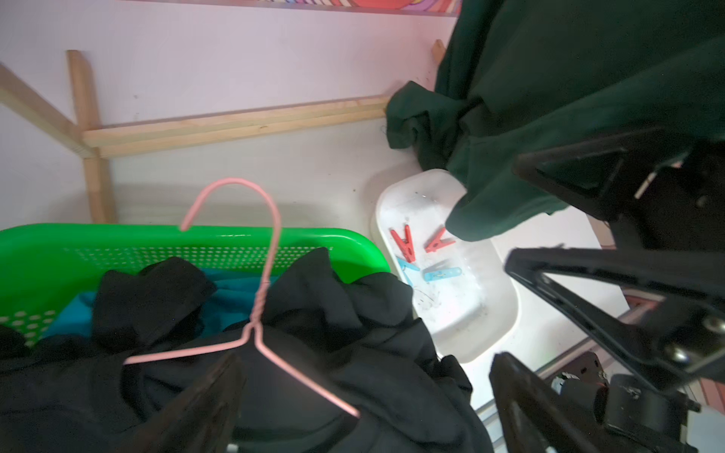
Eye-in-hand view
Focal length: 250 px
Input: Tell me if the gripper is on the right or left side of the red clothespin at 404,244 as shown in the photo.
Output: left
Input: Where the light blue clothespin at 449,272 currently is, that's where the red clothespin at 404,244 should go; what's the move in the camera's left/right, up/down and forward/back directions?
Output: right 2.8 inches, down 1.6 inches, back 0.1 inches
